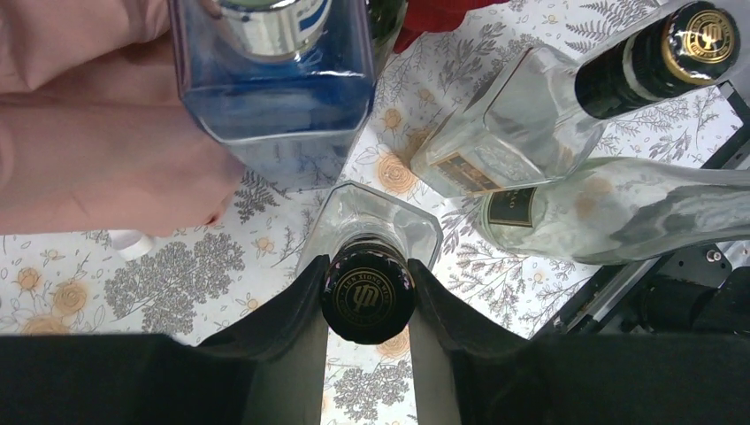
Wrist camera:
**Question:** To separate the small white cap seen at (133, 243) from the bottle seen at (274, 55) by inserting the gripper between them, on which side of the small white cap seen at (133, 243) does it enter in the image, right or left?
**Answer:** right

**Question:** Which way would a fan aimed from the small white cap seen at (133, 243) at the bottle seen at (274, 55) push the air, right or left as seen by the camera?
**Answer:** right

**Question:** If the bottle seen at (274, 55) gets picked up only if it is not farther from the camera than the small white cap seen at (133, 243), does the bottle seen at (274, 55) get picked up?
**Answer:** yes

